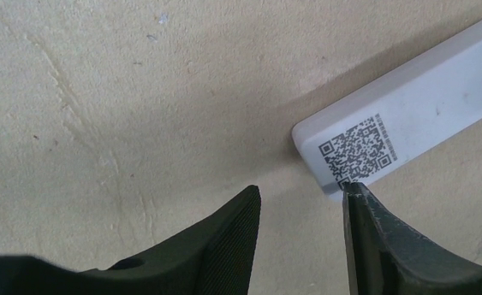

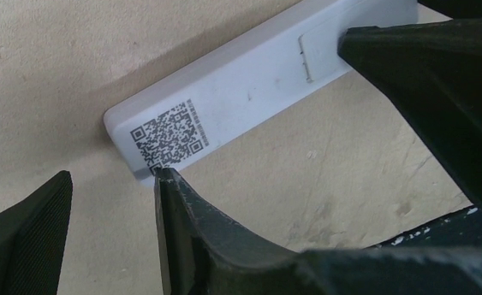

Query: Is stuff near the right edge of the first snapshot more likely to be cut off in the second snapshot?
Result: No
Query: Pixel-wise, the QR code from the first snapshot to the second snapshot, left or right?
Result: Left
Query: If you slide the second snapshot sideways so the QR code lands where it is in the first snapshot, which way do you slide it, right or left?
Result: Right
